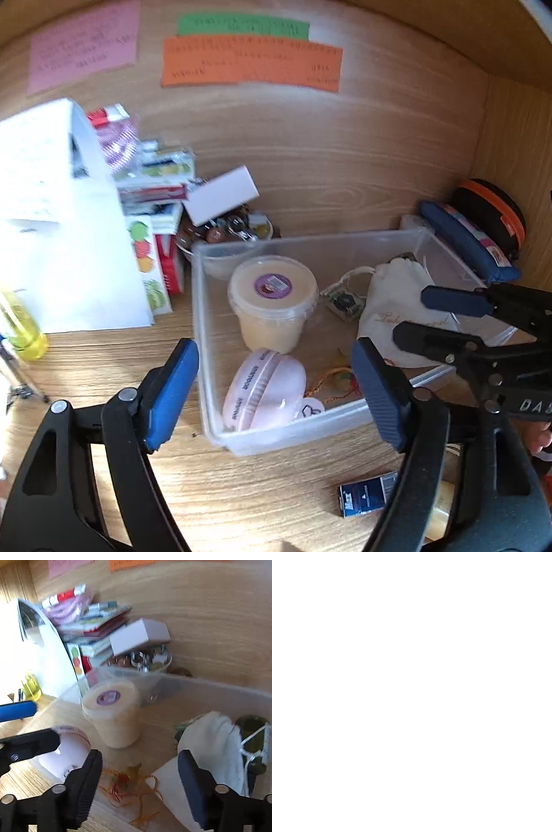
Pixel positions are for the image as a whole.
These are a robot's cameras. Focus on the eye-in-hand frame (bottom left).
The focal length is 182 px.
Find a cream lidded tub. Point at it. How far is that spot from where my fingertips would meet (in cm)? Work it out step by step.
Where the fingertips would meet: pixel (141, 760), depth ≈ 12.9 cm
Cream lidded tub: pixel (116, 714), depth ≈ 18.7 cm
Forward = object depth − fingertip depth = 18.7 − 12.9 = 5.8 cm
Right of the fingertips ≈ -2.6 cm
Down from the fingertips ≈ -3.2 cm
Total distance = √(forward² + right² + down²) = √(5.8² + (-2.6)² + (-3.2)²) = 7.1 cm
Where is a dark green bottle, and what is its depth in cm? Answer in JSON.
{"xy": [254, 743], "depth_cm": 13.4}
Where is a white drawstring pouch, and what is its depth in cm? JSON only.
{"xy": [212, 747], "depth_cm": 12.1}
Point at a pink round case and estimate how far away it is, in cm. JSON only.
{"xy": [66, 752], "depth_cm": 16.9}
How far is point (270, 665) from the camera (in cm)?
23.0
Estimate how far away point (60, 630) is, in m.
0.252
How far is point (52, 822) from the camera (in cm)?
5.4
